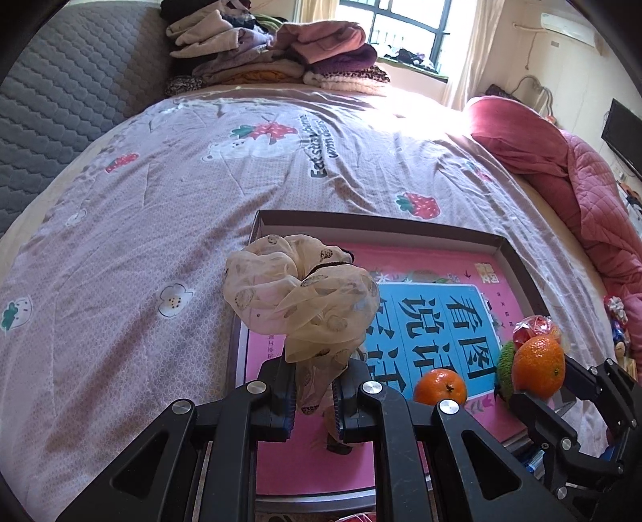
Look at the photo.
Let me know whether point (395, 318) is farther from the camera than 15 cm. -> Yep
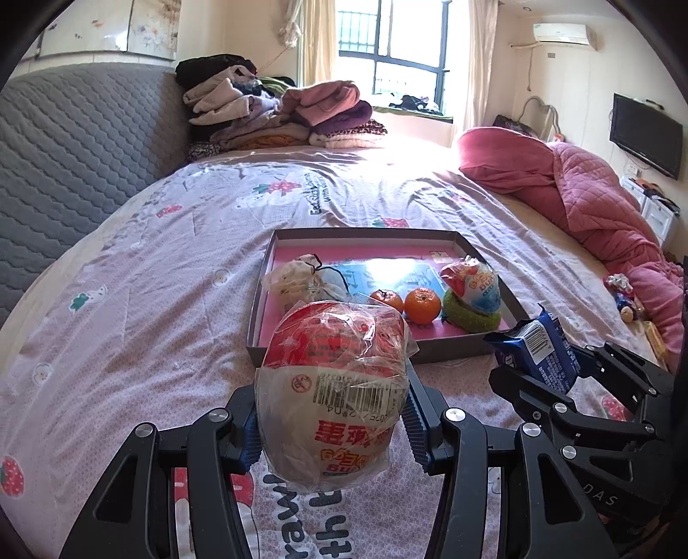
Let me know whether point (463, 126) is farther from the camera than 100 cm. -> Yep
